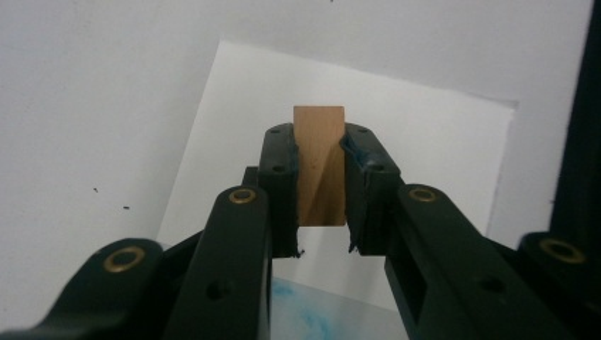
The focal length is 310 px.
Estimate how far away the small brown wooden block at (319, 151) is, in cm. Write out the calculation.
Real size ≈ 4.0 cm
Endpoints: (319, 106), (319, 225)
Size in the image = 225 - 106 = 119 px
Distance from the camera = focal length × real size / size in the image = 310 × 4.0 / 119 = 10.4 cm
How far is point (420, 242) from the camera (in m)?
0.064
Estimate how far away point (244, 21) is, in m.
0.158
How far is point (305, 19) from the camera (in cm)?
15.6
